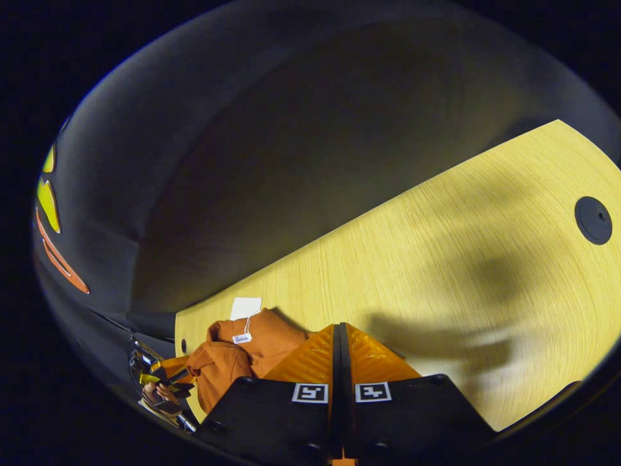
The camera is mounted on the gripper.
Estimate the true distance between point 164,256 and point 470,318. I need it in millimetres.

Roughly 357 millimetres.

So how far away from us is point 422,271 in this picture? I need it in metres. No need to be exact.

Roughly 0.18 metres.

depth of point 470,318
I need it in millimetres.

Roughly 123 millimetres.

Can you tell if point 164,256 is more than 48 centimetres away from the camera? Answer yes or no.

No.

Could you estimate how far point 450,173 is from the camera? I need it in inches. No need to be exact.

Roughly 8 inches.

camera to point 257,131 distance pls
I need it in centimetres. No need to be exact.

Roughly 13 centimetres.

